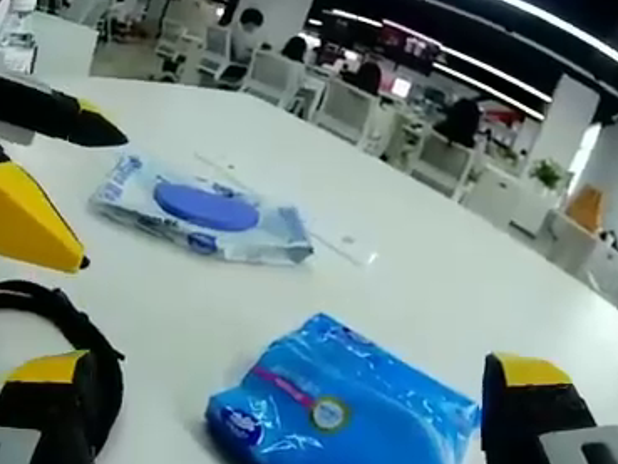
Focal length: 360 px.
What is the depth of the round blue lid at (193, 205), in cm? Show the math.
Physical size ≈ 10.9 cm
Edge pixels: (154, 198), (258, 217)
Size in the image = √((258 − 154)² + (217 − 198)²) = 106 px
Depth = focal length × physical size ÷ size in the image = 360 × 10.9 ÷ 106 = 37.0 cm
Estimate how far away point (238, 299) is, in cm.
27.7
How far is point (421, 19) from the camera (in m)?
4.777
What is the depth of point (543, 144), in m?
4.354
